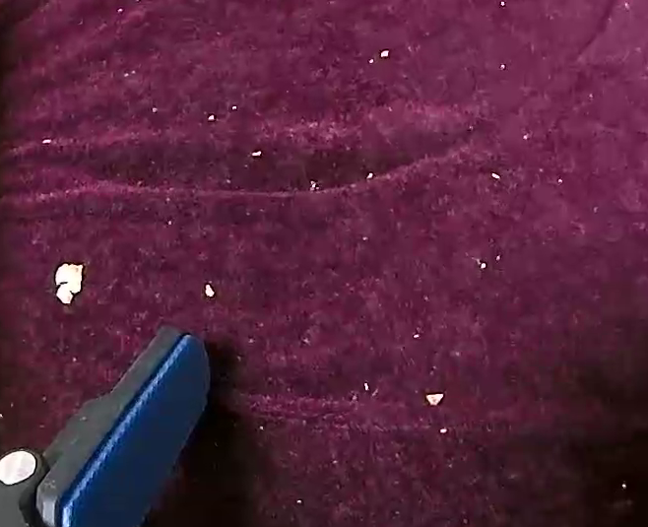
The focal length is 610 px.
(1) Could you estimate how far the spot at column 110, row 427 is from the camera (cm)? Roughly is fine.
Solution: The depth is 9 cm.
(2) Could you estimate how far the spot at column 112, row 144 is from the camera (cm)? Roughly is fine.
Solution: The depth is 15 cm.
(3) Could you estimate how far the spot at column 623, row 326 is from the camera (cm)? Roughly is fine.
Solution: The depth is 11 cm.
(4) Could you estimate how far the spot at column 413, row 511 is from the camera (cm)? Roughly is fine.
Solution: The depth is 10 cm.
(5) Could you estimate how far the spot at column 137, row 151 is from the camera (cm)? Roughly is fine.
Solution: The depth is 15 cm.
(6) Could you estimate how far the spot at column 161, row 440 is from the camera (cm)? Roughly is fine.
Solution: The depth is 10 cm.
